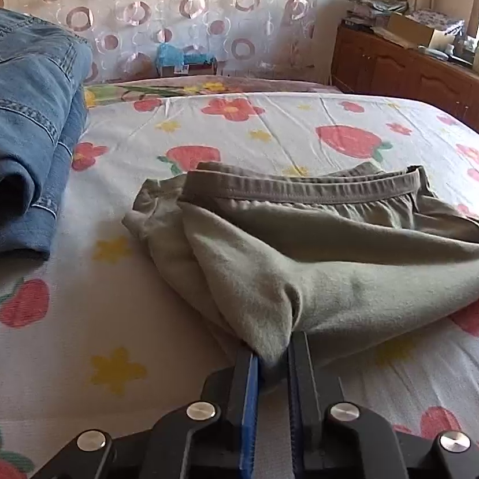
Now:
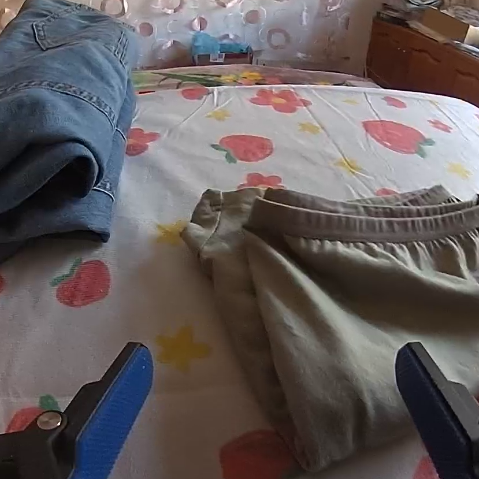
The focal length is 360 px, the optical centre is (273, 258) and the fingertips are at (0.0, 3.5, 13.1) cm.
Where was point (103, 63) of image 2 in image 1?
[46, 78]
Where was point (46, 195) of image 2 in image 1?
out of view
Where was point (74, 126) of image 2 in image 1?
[9, 143]
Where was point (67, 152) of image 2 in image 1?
out of view
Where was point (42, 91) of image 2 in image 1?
out of view
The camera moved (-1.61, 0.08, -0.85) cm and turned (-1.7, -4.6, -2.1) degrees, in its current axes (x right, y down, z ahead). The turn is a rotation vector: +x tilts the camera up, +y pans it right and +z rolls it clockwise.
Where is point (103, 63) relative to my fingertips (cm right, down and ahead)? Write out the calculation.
Same point in image 1: (46, 78)
Lens distortion: too large to triangulate
Depth by eye ≈ 19.3 cm
Right of the camera ≈ -11.3 cm
Down from the camera ≈ -12.9 cm
Offset = (right, down, depth) − fingertips = (-11.3, -12.9, 19.3) − (0.0, 3.5, 13.1) = (-11.3, -16.4, 6.2) cm
Would the fingertips close on that exact spot? no
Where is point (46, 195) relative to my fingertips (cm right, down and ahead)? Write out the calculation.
Same point in image 1: out of view, so can't triangulate
Depth by eye ≈ 15.7 cm
Right of the camera ≈ -11.8 cm
Down from the camera ≈ -3.2 cm
Offset = (right, down, depth) − fingertips = (-11.8, -3.2, 15.7) − (0.0, 3.5, 13.1) = (-11.8, -6.7, 2.6) cm
Would the fingertips close on that exact spot? no
